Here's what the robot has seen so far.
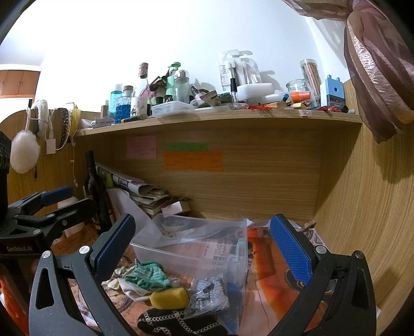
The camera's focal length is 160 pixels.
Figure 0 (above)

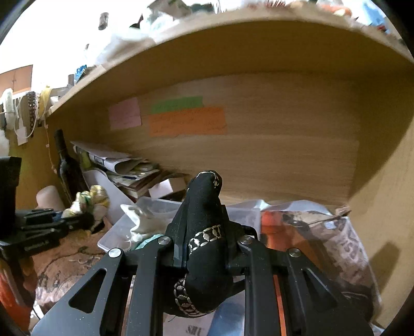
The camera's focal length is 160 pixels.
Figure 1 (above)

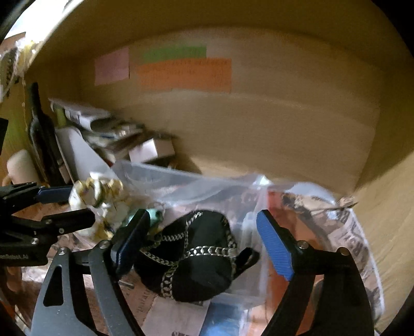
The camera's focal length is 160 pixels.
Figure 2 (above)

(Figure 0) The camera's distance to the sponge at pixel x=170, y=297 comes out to 19 centimeters.
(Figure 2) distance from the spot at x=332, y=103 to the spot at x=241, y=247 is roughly 29 centimeters
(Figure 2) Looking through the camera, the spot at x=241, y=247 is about 21 centimeters away.
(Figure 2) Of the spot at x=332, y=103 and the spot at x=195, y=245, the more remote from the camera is the spot at x=332, y=103.
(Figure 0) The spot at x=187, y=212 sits 53 centimeters from the camera.
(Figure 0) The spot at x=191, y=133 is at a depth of 50 centimeters.
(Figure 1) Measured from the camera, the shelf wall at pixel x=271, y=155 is 31 centimeters away.
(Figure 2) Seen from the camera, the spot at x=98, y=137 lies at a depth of 26 centimeters.
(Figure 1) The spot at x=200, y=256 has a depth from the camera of 7 centimeters.
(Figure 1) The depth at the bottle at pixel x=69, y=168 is 29 centimeters.
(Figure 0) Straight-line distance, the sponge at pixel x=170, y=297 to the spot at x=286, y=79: 61 centimeters.
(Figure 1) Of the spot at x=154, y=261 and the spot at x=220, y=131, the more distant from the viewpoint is the spot at x=220, y=131.
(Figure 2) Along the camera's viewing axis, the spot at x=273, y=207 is 30 centimeters out.
